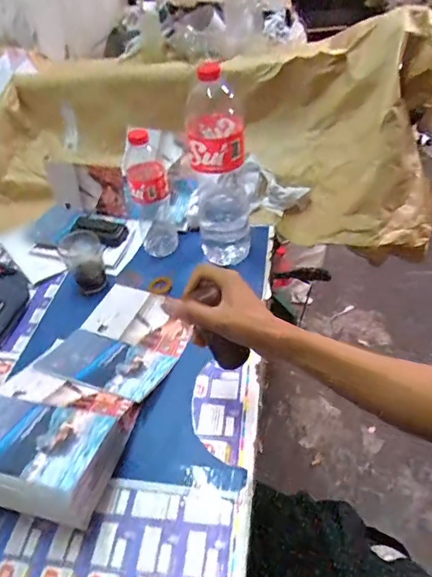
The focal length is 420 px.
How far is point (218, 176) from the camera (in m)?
0.621
